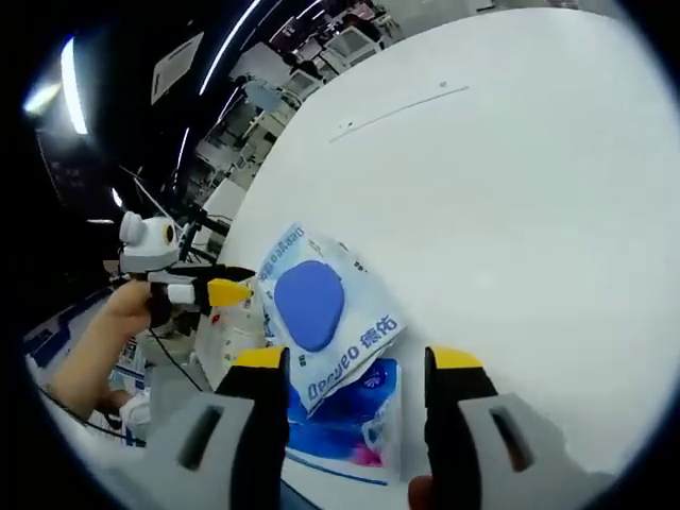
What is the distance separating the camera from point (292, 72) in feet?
6.885

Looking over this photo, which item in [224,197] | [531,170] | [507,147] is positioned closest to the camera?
[531,170]

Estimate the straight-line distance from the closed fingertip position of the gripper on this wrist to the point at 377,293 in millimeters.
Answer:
50

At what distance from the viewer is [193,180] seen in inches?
170.02

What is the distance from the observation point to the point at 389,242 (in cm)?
21.0

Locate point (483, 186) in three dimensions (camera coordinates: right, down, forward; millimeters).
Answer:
(114, -53, 164)

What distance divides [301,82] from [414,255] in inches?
121.21

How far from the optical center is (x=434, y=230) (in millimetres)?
183

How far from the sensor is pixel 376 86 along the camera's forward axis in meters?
0.420

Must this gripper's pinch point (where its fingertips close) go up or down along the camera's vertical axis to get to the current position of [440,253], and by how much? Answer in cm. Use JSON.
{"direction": "up", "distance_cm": 5.1}

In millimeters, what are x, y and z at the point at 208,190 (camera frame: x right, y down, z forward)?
(-3544, -1413, 4583)

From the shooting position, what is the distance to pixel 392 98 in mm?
343

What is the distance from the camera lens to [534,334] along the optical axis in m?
0.097

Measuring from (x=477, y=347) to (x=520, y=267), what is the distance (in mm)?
62

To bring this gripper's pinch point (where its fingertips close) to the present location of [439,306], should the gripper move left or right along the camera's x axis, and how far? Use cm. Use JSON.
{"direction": "right", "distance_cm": 5.3}

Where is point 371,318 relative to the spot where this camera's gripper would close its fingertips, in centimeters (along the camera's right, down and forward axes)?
(0.3, -0.2, 3.5)

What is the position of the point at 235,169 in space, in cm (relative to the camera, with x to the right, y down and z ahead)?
(-249.0, -167.3, 409.9)

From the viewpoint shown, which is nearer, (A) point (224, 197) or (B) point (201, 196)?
(A) point (224, 197)

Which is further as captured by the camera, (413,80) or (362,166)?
(413,80)

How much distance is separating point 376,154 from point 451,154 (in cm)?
11.5

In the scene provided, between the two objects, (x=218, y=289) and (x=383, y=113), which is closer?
(x=218, y=289)

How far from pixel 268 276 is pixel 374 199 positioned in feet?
0.541

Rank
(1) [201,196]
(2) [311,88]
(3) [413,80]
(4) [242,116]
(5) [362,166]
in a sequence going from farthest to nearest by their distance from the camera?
1. (1) [201,196]
2. (4) [242,116]
3. (2) [311,88]
4. (3) [413,80]
5. (5) [362,166]

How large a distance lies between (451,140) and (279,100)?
3.638 m

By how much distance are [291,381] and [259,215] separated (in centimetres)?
43.0

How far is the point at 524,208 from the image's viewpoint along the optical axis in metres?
0.133

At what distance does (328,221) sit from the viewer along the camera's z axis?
0.957 ft
